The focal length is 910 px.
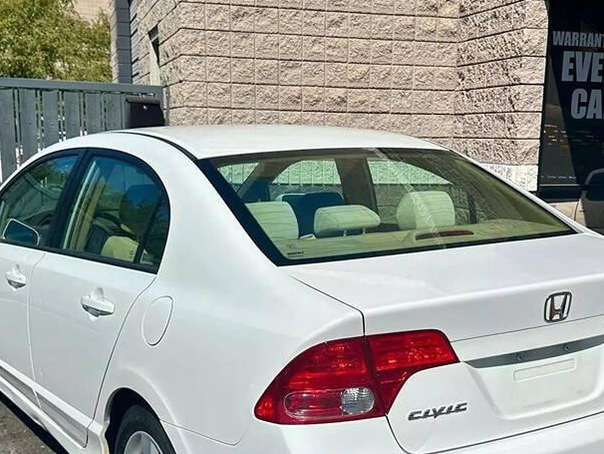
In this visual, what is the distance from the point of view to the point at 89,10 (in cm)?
4528

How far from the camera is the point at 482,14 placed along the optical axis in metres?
9.44

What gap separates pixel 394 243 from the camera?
3260 mm

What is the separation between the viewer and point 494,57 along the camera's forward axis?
9186 mm

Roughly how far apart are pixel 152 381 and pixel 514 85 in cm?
649

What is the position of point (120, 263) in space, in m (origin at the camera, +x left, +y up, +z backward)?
(0.71, -0.15, -3.59)

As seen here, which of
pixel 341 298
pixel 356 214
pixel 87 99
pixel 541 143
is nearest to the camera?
pixel 341 298

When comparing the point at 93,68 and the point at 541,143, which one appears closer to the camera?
the point at 541,143

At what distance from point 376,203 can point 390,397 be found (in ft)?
3.72

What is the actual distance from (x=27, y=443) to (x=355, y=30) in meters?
6.00

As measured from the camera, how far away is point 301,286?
276 centimetres

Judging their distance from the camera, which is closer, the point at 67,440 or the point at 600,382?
the point at 600,382

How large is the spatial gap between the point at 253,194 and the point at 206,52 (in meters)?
6.11

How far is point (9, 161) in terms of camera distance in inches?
392

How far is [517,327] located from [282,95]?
6954 millimetres

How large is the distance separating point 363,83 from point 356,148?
591cm

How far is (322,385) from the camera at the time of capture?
2549 millimetres

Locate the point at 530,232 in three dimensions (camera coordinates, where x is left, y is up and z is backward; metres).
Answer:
(-0.90, -0.02, -3.55)

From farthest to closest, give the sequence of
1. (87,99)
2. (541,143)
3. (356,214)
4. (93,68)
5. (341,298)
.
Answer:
(93,68) > (87,99) > (541,143) > (356,214) > (341,298)

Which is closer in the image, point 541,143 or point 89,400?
point 89,400

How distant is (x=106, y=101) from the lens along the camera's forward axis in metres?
10.5

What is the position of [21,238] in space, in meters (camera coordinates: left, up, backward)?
(1.40, -0.07, -4.63)

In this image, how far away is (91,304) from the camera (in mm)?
3616
